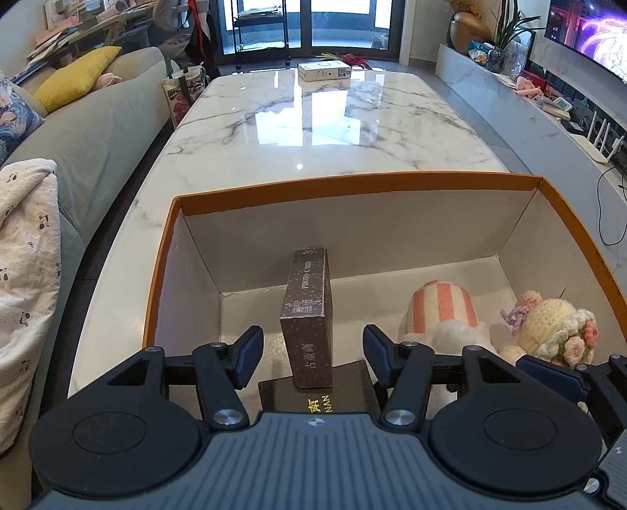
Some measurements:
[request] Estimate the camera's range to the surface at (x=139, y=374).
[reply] 7.8 centimeters
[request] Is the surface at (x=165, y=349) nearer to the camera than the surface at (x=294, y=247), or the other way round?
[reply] The surface at (x=165, y=349)
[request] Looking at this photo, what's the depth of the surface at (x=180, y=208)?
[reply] 16.9 centimeters
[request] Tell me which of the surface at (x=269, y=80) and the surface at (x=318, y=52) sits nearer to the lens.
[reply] The surface at (x=269, y=80)
